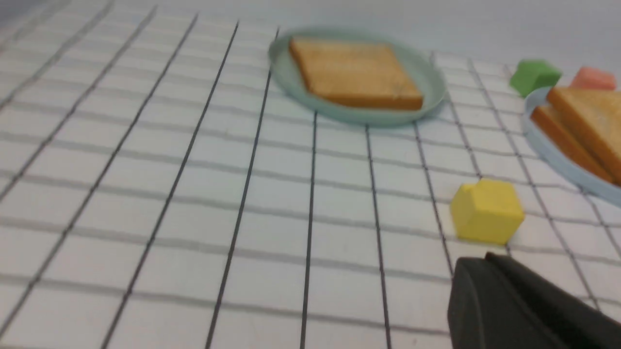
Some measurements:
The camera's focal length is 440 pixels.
- Reading the picture like a line of English text, which of the yellow cube at (486, 207) or the pink cube at (594, 79) would you reach last?
- the pink cube
- To stretch a string straight from the camera to one object, which needs the longer string, the pink cube at (594, 79) or the yellow cube at (486, 207)?
- the pink cube
- Is a leftward move in the image the correct choice for getting from the yellow cube at (486, 207) to the pink cube at (594, 79)?
- no
